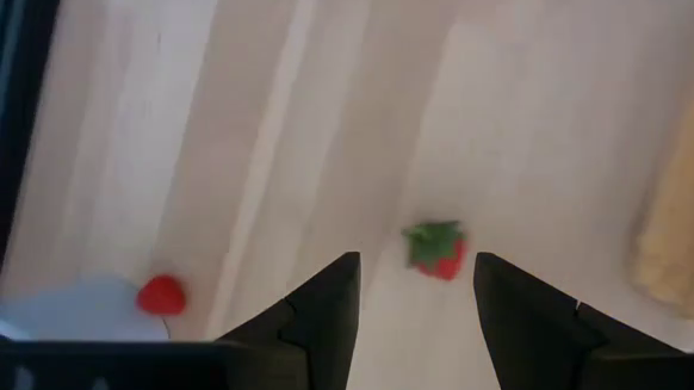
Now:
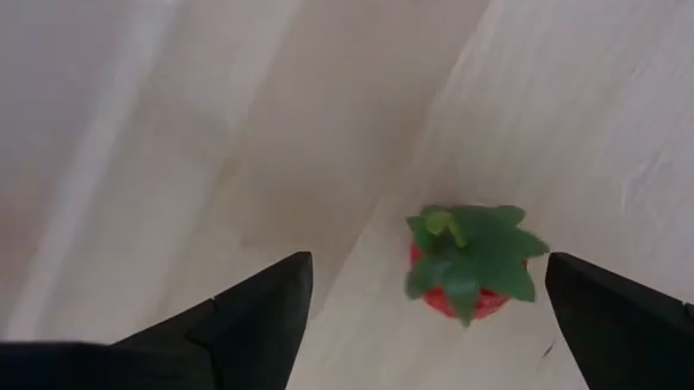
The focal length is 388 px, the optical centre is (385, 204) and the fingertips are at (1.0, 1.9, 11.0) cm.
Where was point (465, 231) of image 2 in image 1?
[431, 230]
